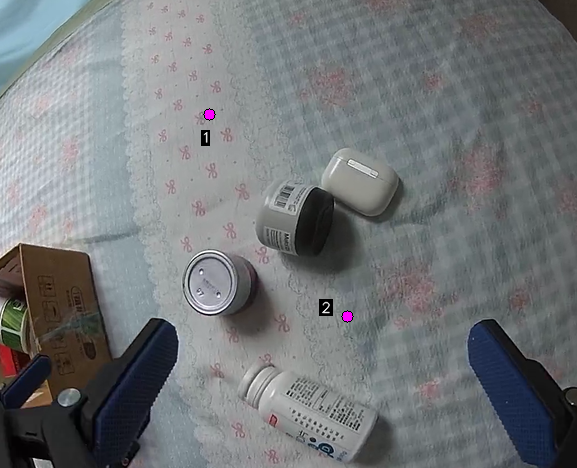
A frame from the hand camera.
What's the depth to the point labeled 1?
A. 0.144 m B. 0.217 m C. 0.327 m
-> C
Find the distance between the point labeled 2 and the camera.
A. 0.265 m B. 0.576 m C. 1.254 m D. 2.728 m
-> A
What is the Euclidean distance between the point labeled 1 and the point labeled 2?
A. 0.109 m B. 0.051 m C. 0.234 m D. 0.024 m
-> C
